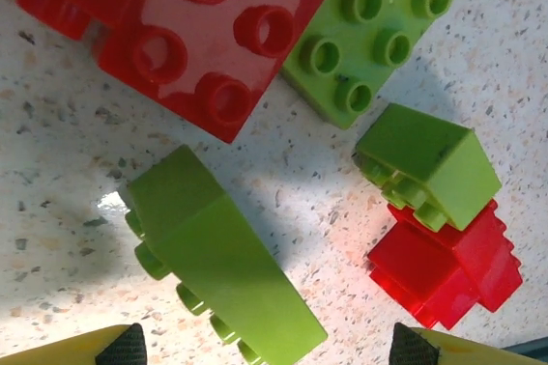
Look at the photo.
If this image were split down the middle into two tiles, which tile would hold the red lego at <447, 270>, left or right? right
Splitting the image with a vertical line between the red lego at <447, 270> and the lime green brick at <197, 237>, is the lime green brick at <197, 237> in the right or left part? left
